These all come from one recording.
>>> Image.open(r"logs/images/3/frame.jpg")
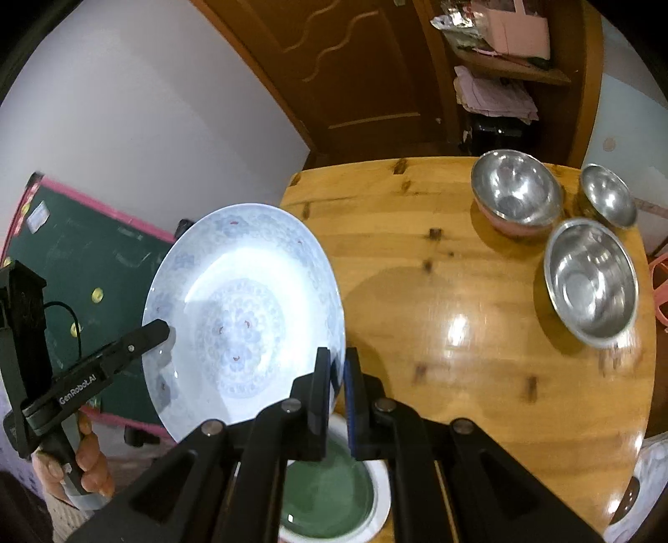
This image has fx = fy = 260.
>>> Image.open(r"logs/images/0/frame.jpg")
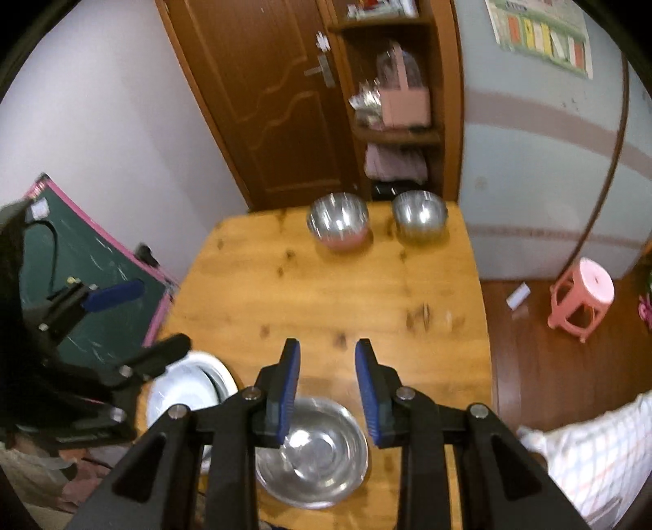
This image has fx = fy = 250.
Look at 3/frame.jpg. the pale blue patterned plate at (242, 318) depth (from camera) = 6.6 inches.
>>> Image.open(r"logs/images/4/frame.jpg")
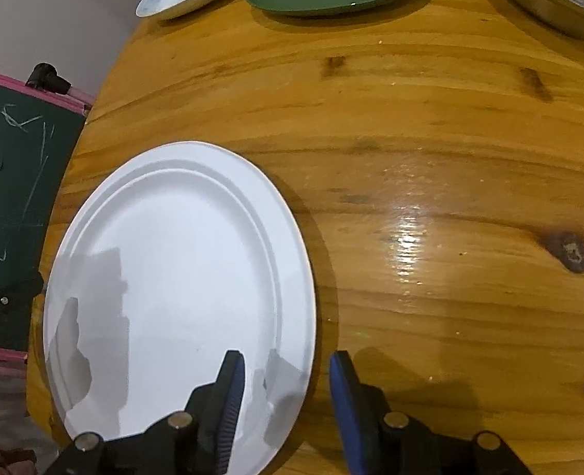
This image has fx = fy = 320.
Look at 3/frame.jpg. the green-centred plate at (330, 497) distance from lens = 9.5 inches.
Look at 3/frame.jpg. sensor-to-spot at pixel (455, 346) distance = 10.4 inches.
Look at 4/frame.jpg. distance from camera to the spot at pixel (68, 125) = 19.3 inches.
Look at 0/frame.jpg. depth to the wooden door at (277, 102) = 44.1 inches.
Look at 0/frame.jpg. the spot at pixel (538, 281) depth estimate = 39.4 inches.
